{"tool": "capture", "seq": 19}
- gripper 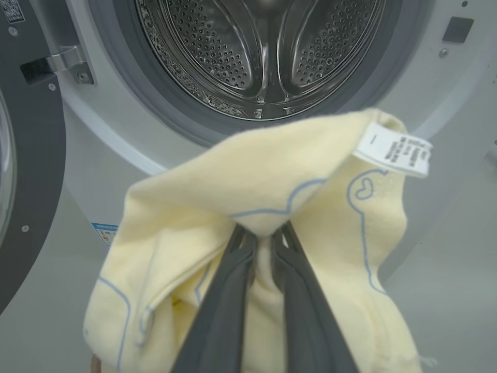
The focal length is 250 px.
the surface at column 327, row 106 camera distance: 30.3 centimeters
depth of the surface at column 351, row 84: 27.6 centimeters
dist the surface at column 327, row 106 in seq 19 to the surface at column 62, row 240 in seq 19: 58.5 centimeters
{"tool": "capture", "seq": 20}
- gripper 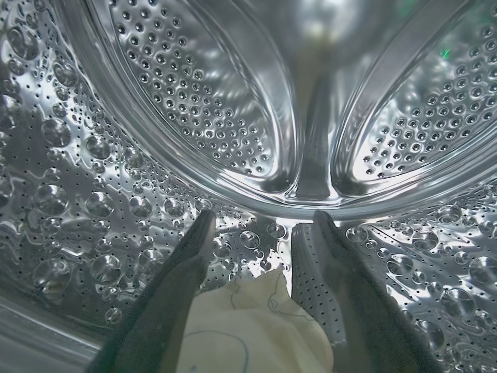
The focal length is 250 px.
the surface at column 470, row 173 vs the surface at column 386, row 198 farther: the surface at column 386, row 198
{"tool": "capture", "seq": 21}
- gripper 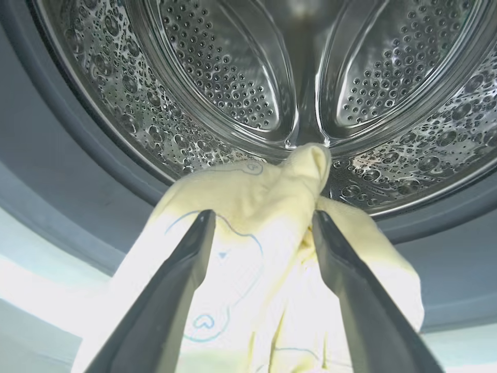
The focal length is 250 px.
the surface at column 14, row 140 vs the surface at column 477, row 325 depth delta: 2.6 centimeters
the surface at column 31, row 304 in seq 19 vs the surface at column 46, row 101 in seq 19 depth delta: 23.8 centimeters
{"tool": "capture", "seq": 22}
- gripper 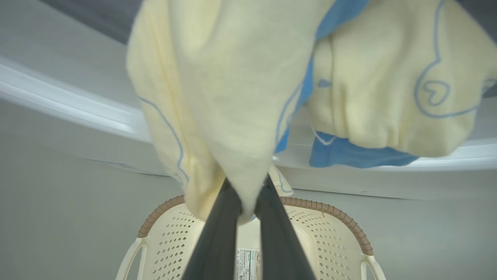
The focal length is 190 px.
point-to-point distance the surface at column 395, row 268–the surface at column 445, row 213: 16.3 centimeters
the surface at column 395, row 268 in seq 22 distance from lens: 33.4 centimeters
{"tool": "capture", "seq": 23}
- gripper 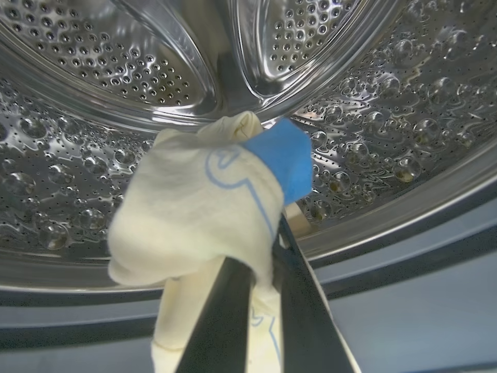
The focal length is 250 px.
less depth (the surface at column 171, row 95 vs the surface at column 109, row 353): the surface at column 109, row 353
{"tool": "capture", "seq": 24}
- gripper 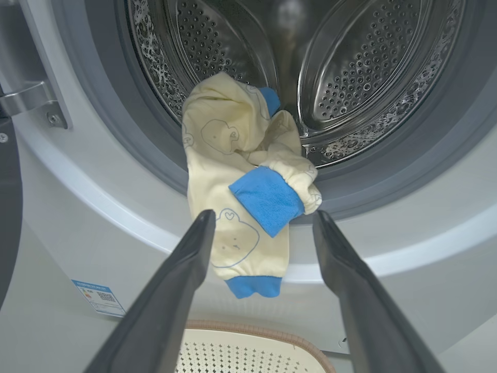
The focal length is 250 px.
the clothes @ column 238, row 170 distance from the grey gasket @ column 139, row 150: 8.9 centimeters
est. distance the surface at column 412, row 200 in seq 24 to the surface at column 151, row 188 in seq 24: 24.3 centimeters
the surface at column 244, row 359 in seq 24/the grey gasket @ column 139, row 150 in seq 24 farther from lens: the surface at column 244, row 359 in seq 24
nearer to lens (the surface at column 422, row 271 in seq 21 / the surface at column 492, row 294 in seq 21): the surface at column 492, row 294 in seq 21
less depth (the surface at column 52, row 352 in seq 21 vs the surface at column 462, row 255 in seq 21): the surface at column 462, row 255 in seq 21
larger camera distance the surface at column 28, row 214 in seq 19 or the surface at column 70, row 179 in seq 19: the surface at column 70, row 179 in seq 19
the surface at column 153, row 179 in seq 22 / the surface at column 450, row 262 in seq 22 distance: 60.1 centimeters
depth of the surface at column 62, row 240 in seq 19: 54.9 centimeters
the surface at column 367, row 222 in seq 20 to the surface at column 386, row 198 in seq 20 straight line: 3.7 centimeters
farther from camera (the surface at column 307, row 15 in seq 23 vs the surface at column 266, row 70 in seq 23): the surface at column 266, row 70 in seq 23
